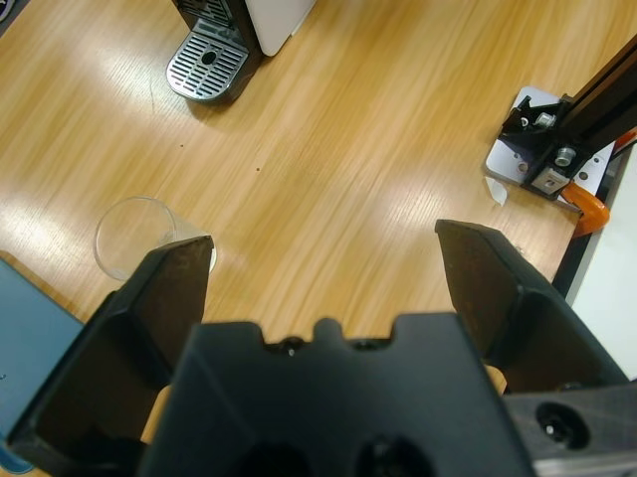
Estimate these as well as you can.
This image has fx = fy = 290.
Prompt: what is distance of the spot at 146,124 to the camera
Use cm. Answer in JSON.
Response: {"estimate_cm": 35.7}

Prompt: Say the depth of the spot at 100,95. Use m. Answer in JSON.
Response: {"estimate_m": 0.369}

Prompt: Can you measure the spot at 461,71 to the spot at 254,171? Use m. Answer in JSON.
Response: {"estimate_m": 0.264}

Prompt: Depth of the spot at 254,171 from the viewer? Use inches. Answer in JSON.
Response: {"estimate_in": 13.2}

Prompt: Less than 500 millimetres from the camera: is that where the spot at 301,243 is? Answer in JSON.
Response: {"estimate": true}

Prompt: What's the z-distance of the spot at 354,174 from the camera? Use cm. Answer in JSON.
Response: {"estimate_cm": 32.6}

